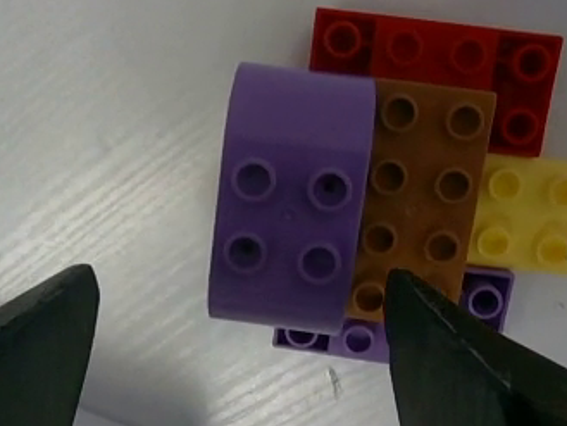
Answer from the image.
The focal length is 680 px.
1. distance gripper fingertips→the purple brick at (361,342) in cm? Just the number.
5.5
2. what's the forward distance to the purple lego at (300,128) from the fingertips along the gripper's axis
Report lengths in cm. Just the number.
2.5
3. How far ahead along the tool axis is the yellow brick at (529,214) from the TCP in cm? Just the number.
3.3
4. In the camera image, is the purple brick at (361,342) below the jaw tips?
yes
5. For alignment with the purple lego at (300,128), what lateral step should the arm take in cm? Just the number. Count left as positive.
-1.3
